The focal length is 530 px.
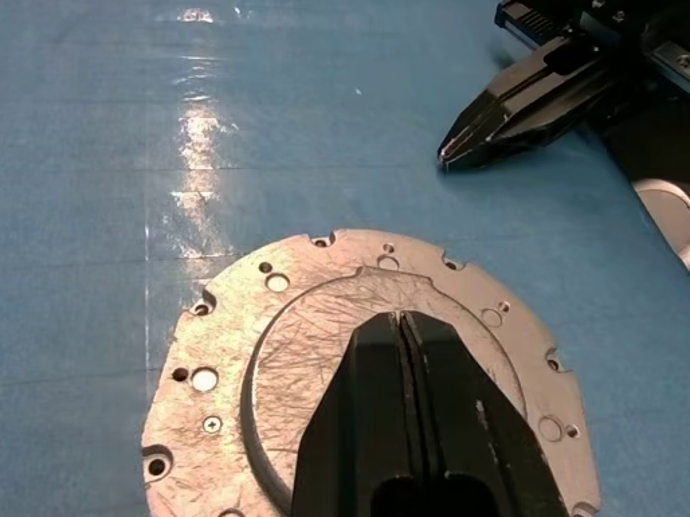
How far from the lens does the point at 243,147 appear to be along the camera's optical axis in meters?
0.200

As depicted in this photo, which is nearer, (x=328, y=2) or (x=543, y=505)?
(x=543, y=505)

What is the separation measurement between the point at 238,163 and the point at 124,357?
0.082 m

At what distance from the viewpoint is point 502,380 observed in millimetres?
108

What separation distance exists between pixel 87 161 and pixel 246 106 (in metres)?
0.064

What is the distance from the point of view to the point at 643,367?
17.9 cm

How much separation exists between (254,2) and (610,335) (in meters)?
0.216

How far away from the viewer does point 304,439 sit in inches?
3.19

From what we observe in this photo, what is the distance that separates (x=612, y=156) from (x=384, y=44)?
120 millimetres

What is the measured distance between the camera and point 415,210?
0.197 meters

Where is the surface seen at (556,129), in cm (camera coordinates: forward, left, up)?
(20.5, -8.2, 5.0)

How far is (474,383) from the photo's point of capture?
0.076m

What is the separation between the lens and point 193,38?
0.758 ft

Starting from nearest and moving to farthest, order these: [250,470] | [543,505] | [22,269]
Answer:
1. [543,505]
2. [250,470]
3. [22,269]

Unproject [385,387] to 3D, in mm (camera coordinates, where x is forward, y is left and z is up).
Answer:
(77, -6, -19)

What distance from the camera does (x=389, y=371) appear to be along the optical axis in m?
0.081

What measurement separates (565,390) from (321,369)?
5.3 centimetres

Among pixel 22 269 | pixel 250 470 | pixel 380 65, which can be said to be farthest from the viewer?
pixel 380 65

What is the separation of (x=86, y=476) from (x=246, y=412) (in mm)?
62

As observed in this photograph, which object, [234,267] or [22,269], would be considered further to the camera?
[22,269]

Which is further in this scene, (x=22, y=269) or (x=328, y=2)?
(x=328, y=2)

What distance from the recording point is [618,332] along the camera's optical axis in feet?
0.607

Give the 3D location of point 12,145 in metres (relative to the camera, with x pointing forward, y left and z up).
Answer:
(0.179, 0.113, 0.038)
